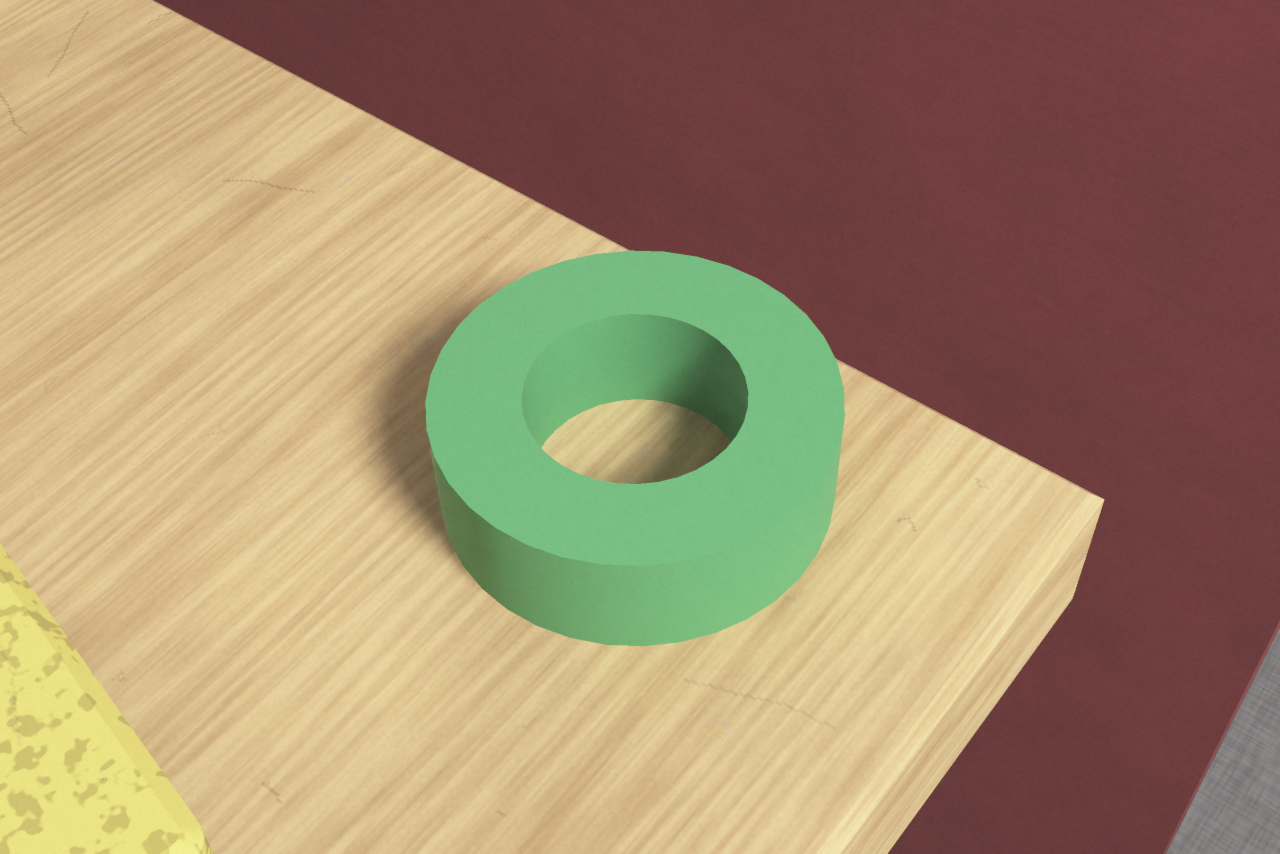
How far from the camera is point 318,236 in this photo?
28.1 centimetres

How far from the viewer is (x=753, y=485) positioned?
0.22 metres

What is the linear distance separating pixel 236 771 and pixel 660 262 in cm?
9.6

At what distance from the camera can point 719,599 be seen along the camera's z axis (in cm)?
22.1

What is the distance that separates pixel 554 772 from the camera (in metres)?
0.21

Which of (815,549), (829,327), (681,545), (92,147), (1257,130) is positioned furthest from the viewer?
(829,327)

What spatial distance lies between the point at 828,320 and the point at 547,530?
514 millimetres

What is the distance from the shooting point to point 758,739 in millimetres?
216

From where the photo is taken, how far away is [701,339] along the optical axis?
241 mm

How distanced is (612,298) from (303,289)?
0.196 ft

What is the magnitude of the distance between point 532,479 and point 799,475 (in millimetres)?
36

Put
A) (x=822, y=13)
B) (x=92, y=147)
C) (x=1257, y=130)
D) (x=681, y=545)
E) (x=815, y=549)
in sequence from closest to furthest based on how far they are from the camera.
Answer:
1. (x=681, y=545)
2. (x=815, y=549)
3. (x=92, y=147)
4. (x=1257, y=130)
5. (x=822, y=13)

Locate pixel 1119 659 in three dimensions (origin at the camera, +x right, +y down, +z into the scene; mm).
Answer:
(216, 105, 738)

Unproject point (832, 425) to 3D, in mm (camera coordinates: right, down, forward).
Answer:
(27, 0, 227)

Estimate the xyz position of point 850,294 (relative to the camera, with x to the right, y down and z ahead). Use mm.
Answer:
(90, -56, 697)

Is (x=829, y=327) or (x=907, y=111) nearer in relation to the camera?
(x=907, y=111)

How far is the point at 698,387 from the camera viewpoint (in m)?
0.25

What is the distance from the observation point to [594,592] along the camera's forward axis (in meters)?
0.22

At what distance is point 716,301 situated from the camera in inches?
9.55

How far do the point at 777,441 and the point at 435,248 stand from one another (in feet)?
0.27

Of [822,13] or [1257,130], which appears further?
[822,13]

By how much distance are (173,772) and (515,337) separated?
0.08m
